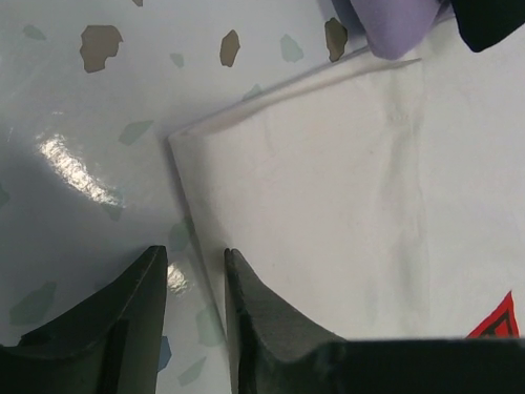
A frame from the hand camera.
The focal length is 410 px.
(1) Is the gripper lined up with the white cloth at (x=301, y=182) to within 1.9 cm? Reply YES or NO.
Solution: NO
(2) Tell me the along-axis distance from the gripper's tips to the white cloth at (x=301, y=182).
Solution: 0.045 m
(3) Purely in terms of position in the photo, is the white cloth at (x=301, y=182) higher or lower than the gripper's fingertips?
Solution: higher
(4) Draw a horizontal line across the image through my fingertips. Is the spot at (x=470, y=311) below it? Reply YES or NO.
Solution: YES
